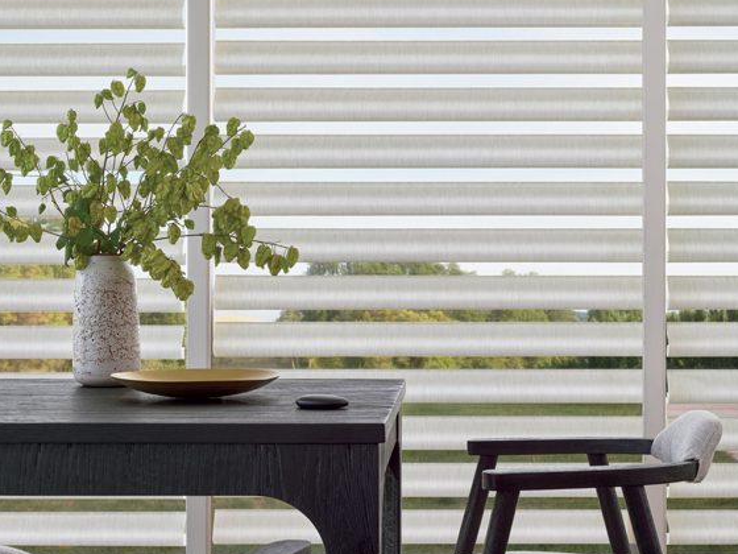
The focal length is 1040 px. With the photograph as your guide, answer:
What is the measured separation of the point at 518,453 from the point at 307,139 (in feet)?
3.97

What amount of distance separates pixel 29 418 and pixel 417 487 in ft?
5.32

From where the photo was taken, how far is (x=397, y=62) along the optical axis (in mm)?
2988

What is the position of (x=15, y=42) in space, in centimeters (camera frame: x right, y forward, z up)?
(-102, 309, 68)

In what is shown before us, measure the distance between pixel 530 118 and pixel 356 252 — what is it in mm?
627

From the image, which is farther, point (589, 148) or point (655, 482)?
point (589, 148)

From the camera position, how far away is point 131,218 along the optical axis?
6.70 feet

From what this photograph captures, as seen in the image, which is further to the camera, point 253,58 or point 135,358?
point 253,58

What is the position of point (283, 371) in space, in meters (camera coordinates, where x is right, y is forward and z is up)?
(-0.24, 2.97, -0.27)

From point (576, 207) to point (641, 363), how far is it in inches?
19.2

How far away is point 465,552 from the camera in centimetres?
221

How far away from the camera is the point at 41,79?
3099 millimetres

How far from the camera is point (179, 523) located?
9.77ft

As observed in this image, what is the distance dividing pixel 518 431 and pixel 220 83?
4.31 ft

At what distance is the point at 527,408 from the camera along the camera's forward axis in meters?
3.01

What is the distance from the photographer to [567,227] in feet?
9.70

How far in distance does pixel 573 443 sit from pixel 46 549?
1.65 metres

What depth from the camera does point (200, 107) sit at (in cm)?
298

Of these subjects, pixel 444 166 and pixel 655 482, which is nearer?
pixel 655 482

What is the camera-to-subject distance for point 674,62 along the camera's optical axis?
2.94m

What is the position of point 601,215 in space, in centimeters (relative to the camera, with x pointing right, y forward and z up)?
(67, 294, 18)
